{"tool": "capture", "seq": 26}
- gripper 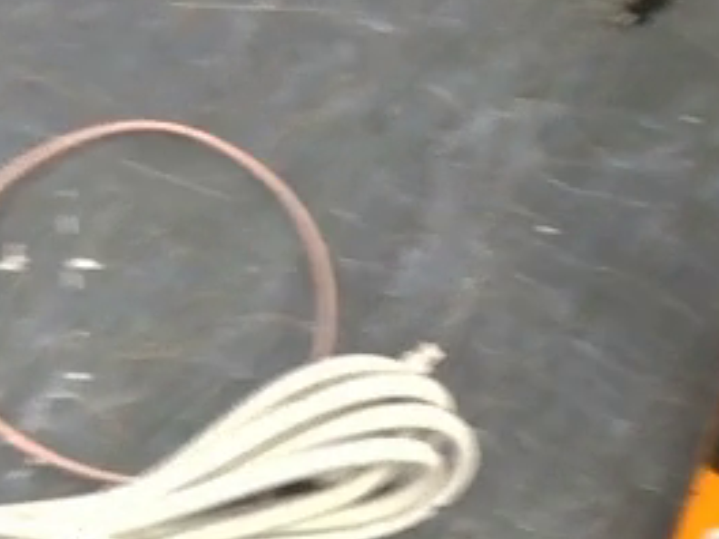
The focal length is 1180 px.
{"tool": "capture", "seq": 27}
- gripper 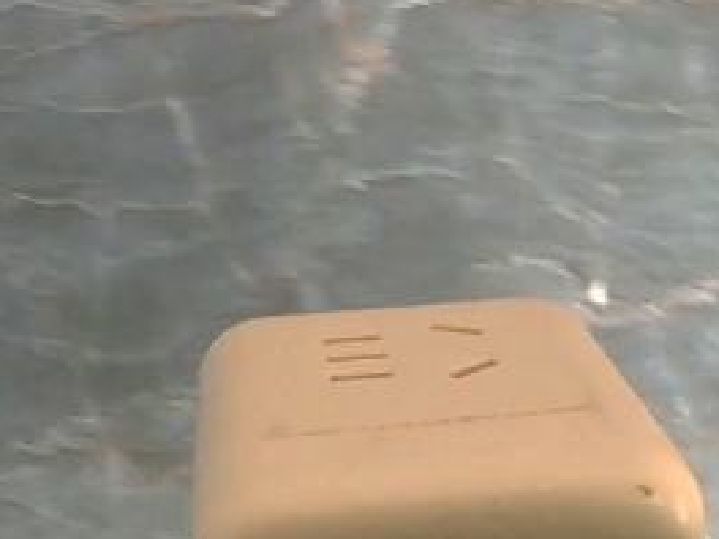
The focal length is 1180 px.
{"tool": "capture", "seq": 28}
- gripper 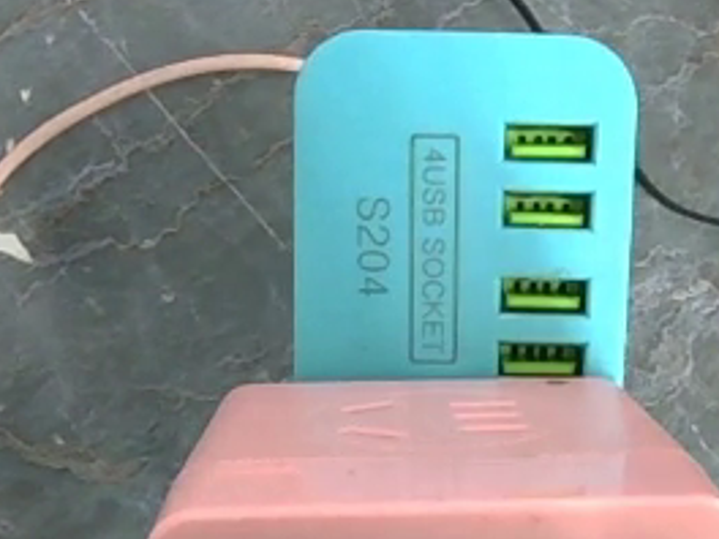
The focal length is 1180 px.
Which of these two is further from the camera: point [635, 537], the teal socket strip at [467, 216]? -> The teal socket strip at [467, 216]
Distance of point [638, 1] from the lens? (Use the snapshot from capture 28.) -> About 30.4 cm
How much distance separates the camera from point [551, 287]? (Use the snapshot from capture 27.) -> About 26.5 cm
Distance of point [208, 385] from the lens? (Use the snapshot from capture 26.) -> About 38.8 cm
